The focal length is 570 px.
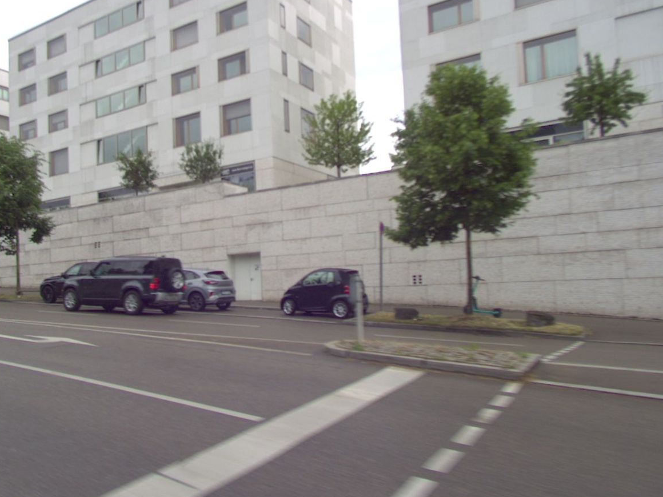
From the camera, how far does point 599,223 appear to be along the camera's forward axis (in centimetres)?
2118

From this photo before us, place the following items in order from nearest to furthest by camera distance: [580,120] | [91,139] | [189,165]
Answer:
1. [580,120]
2. [189,165]
3. [91,139]

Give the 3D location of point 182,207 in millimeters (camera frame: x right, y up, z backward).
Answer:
(-7908, 2140, -29436)

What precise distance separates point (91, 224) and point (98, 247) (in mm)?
1532

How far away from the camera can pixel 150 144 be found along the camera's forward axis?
37.3 meters

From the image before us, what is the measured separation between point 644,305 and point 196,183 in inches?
830

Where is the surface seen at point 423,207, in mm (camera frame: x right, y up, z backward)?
(2631, 1184, -17406)

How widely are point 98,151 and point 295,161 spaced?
50.4 feet

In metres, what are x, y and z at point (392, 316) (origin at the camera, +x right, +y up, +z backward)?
(1.98, -2.24, -19.75)

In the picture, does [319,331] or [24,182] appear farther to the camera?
[24,182]

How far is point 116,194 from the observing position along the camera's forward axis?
127ft

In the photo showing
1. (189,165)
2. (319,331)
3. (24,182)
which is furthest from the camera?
(189,165)

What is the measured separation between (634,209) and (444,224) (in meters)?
8.08

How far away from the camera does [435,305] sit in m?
23.4

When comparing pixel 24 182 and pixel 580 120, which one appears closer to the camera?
pixel 580 120

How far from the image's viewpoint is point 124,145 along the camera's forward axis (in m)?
42.0

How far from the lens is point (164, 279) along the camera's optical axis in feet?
56.2

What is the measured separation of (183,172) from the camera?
1189 inches

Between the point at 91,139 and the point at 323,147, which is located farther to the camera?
the point at 91,139

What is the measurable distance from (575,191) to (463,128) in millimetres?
7117

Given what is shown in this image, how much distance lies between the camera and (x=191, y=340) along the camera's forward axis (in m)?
11.1

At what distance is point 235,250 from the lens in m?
27.8

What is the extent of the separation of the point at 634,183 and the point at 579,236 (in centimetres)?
230
